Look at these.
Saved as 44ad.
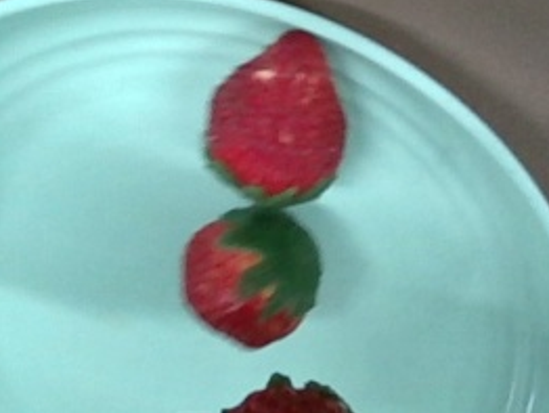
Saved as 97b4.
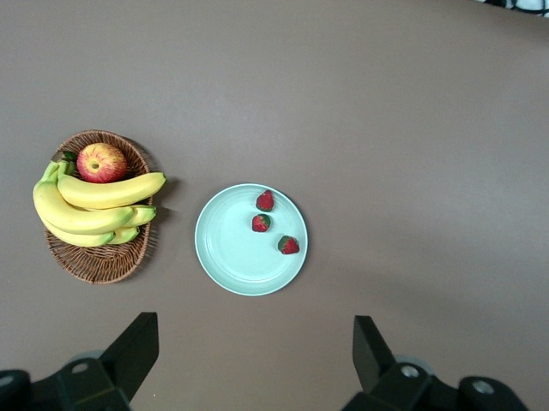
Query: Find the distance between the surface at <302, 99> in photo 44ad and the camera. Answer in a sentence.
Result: Along the camera's viewing axis, the surface at <302, 99> in photo 44ad is 16.3 centimeters out.
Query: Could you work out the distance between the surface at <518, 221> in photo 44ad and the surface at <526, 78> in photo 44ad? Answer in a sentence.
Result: The estimated distance from the surface at <526, 78> in photo 44ad to the surface at <518, 221> in photo 44ad is 3.3 centimeters.
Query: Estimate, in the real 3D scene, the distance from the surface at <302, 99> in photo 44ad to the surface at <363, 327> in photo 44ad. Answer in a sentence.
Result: The straight-line distance between the surface at <302, 99> in photo 44ad and the surface at <363, 327> in photo 44ad is 7.4 centimeters.
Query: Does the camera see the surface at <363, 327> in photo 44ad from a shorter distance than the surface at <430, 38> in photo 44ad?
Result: Nope.
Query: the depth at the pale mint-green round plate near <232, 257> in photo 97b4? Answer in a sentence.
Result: Looking through the camera, the pale mint-green round plate near <232, 257> in photo 97b4 is about 60.8 centimeters away.
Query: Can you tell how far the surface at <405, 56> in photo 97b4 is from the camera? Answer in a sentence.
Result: Seen from the camera, the surface at <405, 56> in photo 97b4 lies at a depth of 54.6 centimeters.
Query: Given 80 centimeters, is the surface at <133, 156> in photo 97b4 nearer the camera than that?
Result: Yep.
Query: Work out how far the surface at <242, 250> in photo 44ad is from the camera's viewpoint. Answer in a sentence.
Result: The distance from the camera to the surface at <242, 250> in photo 44ad comes out to 17.9 centimeters.
